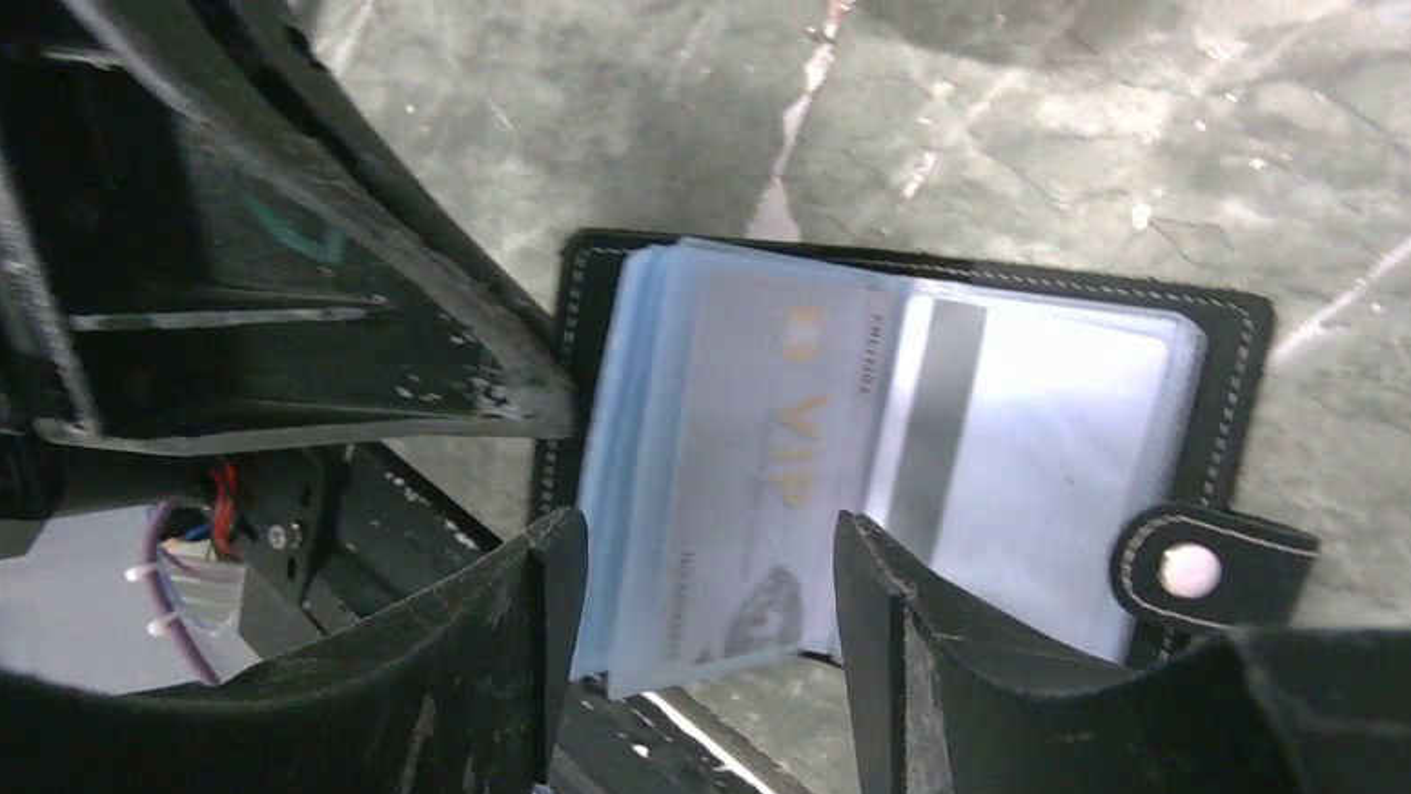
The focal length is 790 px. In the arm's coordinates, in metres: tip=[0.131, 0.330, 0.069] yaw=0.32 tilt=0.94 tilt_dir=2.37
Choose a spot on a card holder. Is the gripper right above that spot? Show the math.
Card holder: at (1193, 545)
Going straight down, the gripper lands at: (771, 514)
Error right in the picture ≈ 0.077 m
Error up in the picture ≈ -0.003 m
Picture right, in the arm's axes = (cos(yaw), sin(yaw)) = (cos(0.32), sin(0.32)) = (0.949, 0.315)
Picture up, in the arm's axes = (-sin(yaw), cos(yaw)) = (-0.315, 0.949)
Move = error right × picture right + error up × picture up = 0.077 × (0.949, 0.315) + (-0.003) × (-0.315, 0.949) = (0.074, 0.021) m
New position = tip + move = (0.131, 0.330) + (0.074, 0.021) = (0.205, 0.351) m
Distance to move = √(0.074² + 0.021²) = 0.077 m
Lined up (within 0.02 m)? 0.077 ≥ 0.02, so no
